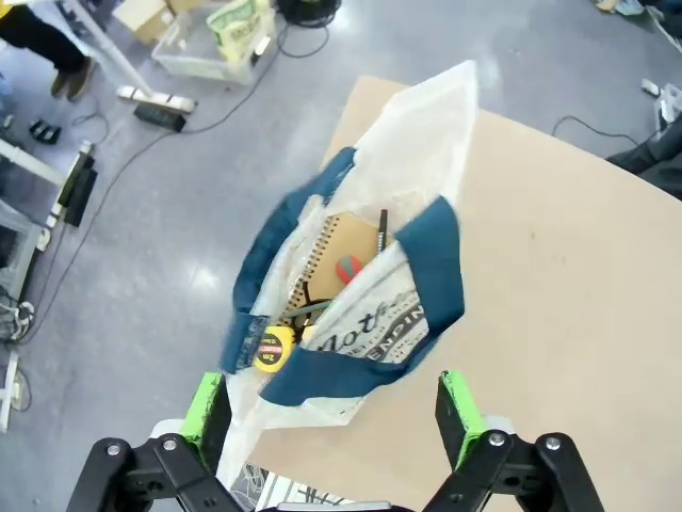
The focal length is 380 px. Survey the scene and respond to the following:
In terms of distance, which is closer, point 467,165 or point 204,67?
point 467,165

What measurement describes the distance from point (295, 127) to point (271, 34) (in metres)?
0.578

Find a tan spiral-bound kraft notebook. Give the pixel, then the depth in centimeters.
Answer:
(335, 250), 49.0 centimeters

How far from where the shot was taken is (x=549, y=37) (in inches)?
58.43

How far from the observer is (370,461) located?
49.6 cm

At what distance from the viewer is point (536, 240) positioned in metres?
0.524

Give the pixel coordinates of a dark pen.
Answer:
(382,232)

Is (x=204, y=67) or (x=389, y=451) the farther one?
(x=204, y=67)

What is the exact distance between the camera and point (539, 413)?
0.494 meters

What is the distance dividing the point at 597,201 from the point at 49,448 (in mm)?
2257

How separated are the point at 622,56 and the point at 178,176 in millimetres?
2321

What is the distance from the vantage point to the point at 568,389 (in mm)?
495

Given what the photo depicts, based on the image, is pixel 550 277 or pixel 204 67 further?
pixel 204 67

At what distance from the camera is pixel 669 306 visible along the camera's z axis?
492 mm

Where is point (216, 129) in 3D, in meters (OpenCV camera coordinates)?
(-0.565, -0.628, 1.503)

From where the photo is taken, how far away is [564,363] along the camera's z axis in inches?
19.68

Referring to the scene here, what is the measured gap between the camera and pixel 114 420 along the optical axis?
1.346 meters

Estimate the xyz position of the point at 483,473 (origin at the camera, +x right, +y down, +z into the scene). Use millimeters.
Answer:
(34, 50, 84)

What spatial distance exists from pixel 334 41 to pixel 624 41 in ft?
5.364
